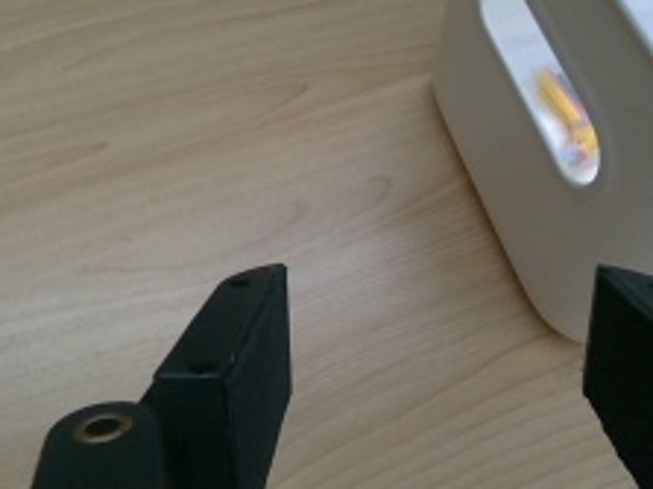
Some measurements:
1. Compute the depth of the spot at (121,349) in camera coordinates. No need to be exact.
Around 0.27 m
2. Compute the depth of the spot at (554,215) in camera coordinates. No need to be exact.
Around 0.23 m
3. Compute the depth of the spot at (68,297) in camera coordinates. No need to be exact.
Around 0.28 m
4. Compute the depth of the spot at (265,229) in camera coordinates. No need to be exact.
Around 0.29 m
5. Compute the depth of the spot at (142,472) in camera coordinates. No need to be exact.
Around 0.06 m
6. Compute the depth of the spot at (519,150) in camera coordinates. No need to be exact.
Around 0.25 m
